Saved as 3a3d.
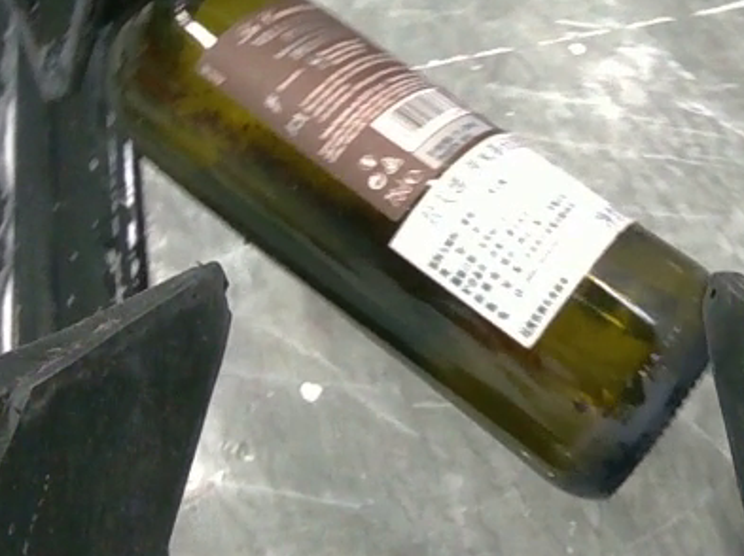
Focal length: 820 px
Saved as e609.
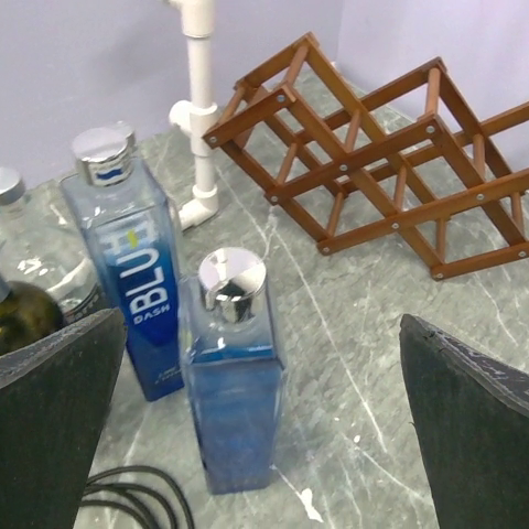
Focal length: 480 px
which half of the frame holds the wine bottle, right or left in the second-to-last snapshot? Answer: right
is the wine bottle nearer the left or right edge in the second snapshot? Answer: left
